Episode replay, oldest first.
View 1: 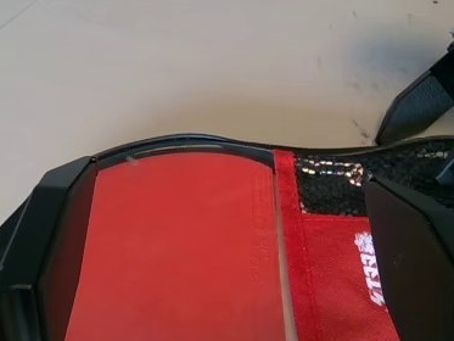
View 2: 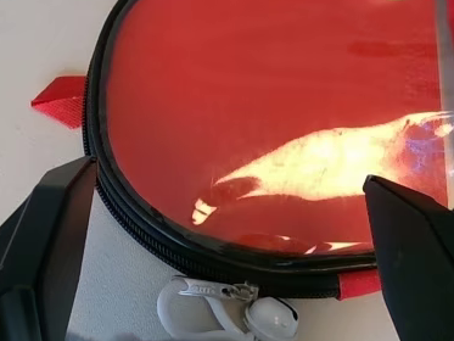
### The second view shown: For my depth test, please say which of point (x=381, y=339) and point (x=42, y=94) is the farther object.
point (x=42, y=94)

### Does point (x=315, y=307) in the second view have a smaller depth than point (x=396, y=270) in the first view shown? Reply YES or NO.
NO

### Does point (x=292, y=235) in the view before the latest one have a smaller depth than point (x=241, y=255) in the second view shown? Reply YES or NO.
NO

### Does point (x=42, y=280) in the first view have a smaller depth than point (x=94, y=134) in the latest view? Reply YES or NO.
YES

